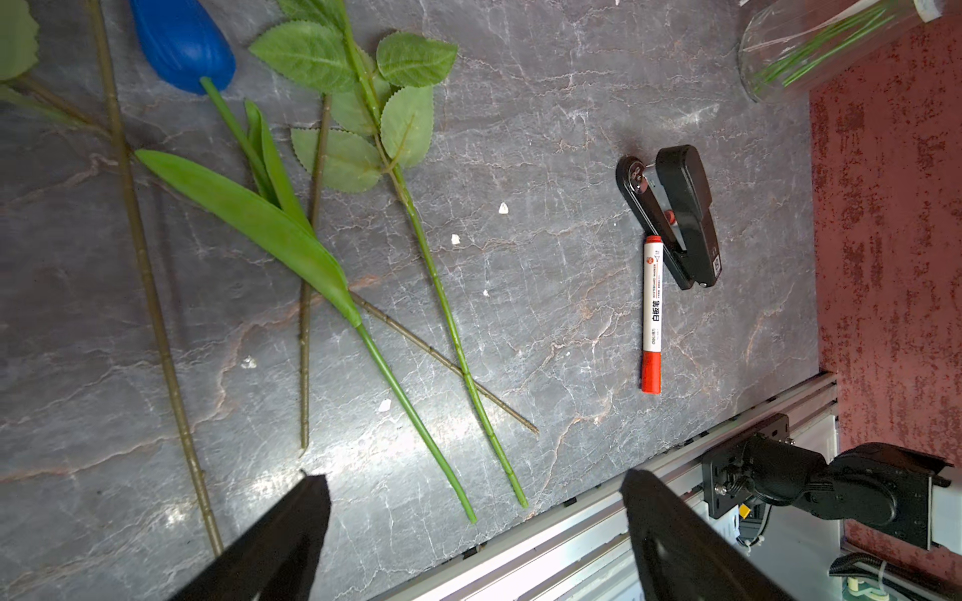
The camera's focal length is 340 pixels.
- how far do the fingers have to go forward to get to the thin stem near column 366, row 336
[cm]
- 11 cm
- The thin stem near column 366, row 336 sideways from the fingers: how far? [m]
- 0.07 m left
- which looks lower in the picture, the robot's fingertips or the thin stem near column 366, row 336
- the robot's fingertips
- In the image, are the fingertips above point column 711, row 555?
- yes
